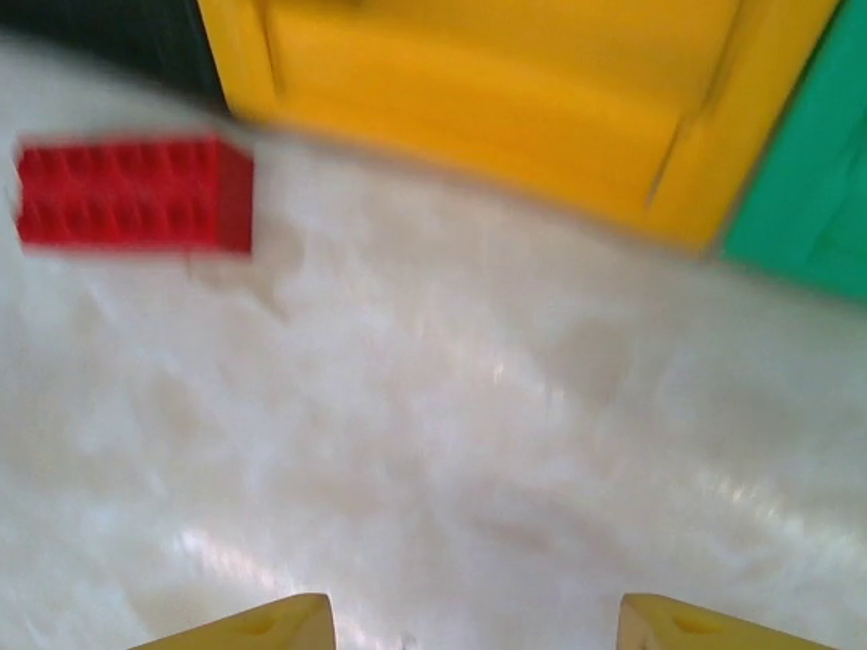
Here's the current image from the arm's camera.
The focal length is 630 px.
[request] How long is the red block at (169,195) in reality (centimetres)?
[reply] 6.5 centimetres
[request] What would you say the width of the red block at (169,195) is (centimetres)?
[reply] 3.0 centimetres
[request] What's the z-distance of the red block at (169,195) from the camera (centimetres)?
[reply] 16.9 centimetres
